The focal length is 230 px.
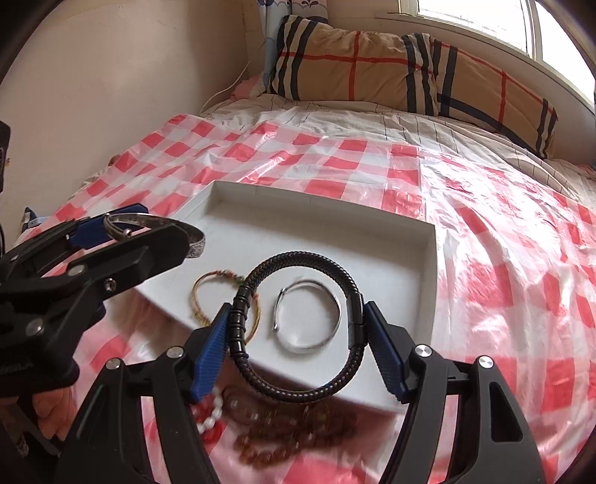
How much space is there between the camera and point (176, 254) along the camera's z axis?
87 millimetres

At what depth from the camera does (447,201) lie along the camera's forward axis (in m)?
0.290

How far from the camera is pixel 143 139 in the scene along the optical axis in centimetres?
50.1

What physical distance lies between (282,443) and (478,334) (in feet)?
0.605

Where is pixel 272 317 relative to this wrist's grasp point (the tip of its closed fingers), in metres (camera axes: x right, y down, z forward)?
(-0.025, 0.023, 0.064)

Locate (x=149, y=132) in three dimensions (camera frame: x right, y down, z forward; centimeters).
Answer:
(-55.1, -43.2, 62.8)

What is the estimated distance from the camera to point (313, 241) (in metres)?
0.251

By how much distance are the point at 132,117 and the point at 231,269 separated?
2.490 ft

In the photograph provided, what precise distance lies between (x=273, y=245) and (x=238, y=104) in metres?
0.769

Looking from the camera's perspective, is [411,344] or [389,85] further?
[389,85]

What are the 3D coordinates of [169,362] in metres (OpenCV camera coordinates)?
(-0.046, 0.040, 0.065)

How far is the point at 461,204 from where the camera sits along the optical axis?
10.91 inches

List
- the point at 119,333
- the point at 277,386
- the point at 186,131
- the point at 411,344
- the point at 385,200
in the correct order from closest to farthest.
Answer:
the point at 411,344
the point at 277,386
the point at 119,333
the point at 385,200
the point at 186,131

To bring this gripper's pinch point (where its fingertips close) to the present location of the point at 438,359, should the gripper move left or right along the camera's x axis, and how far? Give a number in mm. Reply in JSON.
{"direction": "right", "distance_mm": 49}

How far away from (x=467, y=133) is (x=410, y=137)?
21.4 centimetres

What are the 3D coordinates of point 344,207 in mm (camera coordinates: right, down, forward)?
(49, -47, 245)

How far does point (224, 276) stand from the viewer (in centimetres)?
22.7

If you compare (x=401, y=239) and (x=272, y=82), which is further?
(x=272, y=82)

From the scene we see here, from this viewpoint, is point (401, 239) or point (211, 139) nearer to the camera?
point (401, 239)

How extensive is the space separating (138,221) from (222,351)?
0.305 feet

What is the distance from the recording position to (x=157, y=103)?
23.63 inches

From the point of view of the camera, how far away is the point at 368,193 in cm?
31.1

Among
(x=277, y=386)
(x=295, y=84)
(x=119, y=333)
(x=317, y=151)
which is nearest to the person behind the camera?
(x=277, y=386)

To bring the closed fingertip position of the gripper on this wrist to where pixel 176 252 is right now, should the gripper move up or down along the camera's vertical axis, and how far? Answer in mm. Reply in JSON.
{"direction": "up", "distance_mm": 35}

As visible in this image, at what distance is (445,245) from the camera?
231mm

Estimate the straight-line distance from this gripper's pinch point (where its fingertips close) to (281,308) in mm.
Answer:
74

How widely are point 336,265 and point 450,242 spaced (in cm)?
19.1
